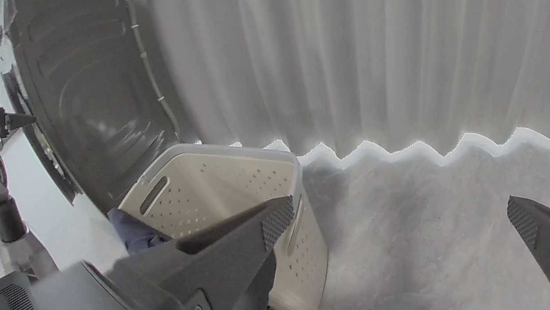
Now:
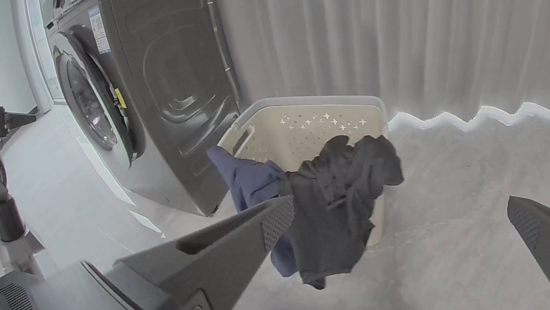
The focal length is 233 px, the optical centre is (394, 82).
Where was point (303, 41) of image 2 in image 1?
[245, 61]
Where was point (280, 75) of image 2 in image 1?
[222, 101]
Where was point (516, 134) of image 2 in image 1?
[504, 171]
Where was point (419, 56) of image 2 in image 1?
[379, 78]
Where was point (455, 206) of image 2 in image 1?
[413, 274]
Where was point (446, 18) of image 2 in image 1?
[411, 30]
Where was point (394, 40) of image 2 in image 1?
[345, 60]
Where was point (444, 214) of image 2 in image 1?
[398, 284]
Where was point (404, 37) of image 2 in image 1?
[358, 56]
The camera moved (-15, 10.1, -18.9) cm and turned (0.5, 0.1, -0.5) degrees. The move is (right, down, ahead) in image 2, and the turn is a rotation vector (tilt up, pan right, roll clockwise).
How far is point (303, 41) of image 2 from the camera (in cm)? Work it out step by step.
Match in image 1: (245, 61)
Lens distortion: too large to triangulate
Depth ≈ 93.9 cm
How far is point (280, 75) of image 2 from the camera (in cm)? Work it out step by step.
Match in image 1: (222, 101)
Lens distortion: too large to triangulate
Depth ≈ 92.3 cm
